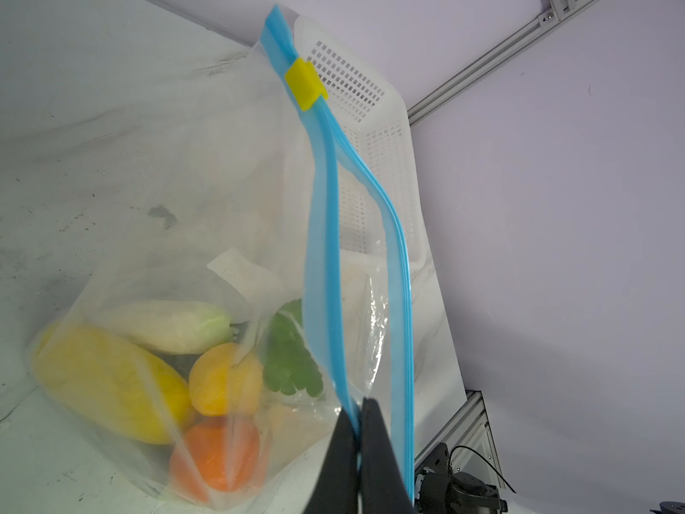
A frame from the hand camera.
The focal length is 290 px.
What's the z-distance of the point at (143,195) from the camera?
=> approx. 13.3 in
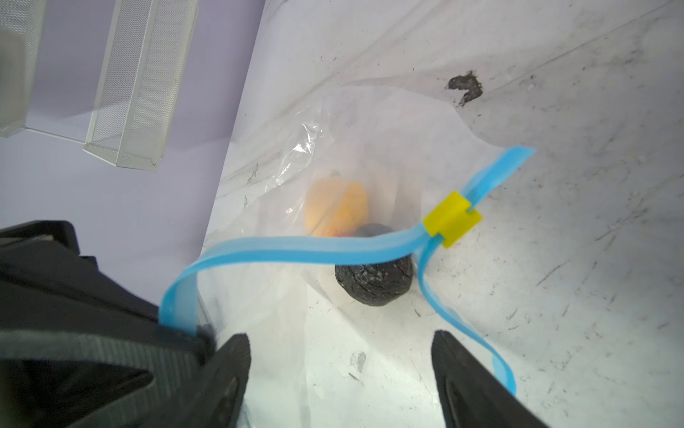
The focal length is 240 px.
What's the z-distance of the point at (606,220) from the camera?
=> approx. 5.2 in
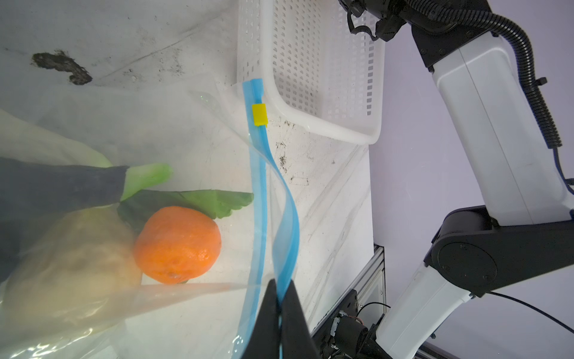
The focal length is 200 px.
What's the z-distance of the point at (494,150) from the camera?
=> approx. 7.8 in
